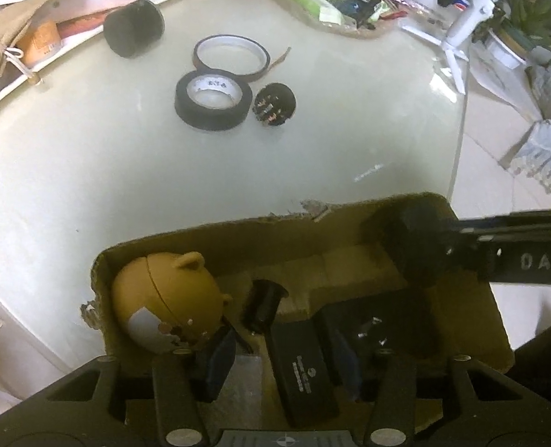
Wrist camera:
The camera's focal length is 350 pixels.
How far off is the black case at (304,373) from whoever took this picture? 202 mm
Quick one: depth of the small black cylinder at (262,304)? 218 mm
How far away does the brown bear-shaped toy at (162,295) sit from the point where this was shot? 147 mm
